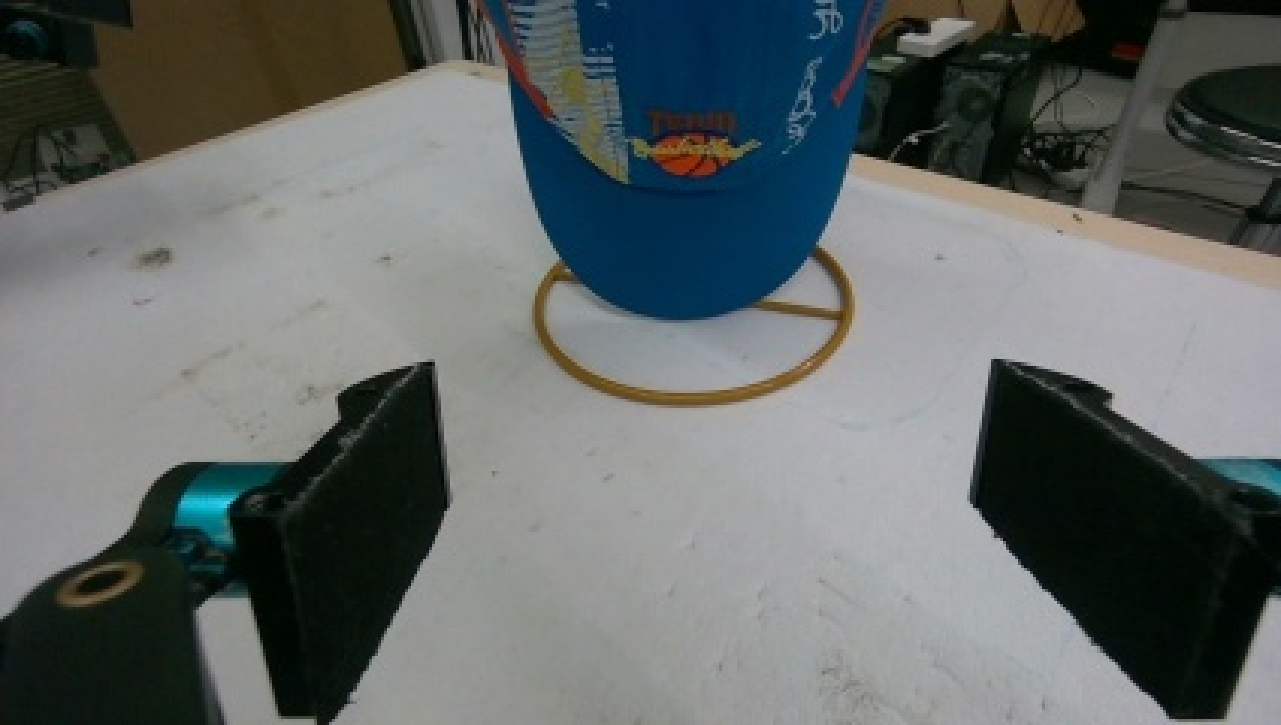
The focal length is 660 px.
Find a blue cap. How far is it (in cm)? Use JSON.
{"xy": [687, 98], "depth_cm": 21.2}
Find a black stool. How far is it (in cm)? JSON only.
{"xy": [1225, 110], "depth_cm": 79.8}
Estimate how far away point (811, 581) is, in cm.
20.8
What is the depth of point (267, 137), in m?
0.568
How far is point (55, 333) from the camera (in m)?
0.354
